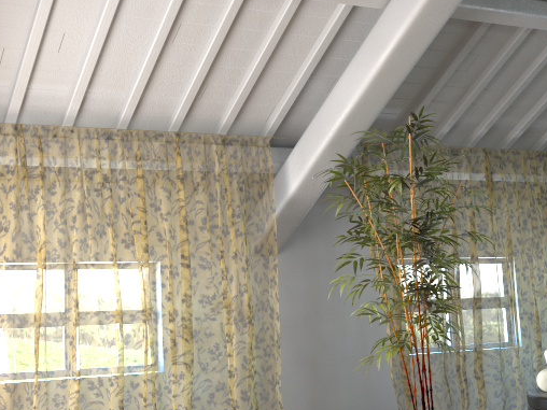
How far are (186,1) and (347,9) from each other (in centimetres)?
120

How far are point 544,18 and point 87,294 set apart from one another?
26.6ft

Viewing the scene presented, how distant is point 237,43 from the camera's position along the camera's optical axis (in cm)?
705

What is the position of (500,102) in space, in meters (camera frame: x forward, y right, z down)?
(8.58, 2.05, -0.93)

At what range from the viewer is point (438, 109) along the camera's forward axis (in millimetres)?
8456

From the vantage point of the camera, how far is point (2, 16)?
6.26 metres

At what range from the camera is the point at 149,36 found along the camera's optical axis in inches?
266

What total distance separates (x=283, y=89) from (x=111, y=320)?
6335 millimetres

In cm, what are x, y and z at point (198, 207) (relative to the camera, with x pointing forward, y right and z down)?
(1326, -104, 3)

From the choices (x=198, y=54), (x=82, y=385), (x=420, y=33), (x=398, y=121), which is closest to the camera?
(x=420, y=33)

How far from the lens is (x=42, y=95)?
701 cm

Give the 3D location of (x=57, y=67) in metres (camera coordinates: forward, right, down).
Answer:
(6.80, -1.54, -0.99)

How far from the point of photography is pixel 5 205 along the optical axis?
45.7 ft

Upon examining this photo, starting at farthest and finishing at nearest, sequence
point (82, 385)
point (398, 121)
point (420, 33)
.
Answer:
point (82, 385) > point (398, 121) > point (420, 33)

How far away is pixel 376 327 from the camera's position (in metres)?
9.15

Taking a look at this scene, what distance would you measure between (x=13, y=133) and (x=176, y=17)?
7.91 meters

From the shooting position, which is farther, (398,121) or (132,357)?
(132,357)

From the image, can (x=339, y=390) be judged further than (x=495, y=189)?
No

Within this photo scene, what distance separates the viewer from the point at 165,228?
12.3 metres

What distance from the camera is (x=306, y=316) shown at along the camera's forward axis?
8833 millimetres

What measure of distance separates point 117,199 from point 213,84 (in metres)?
6.54

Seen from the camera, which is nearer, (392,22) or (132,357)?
(392,22)

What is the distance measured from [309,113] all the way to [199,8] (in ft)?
5.65
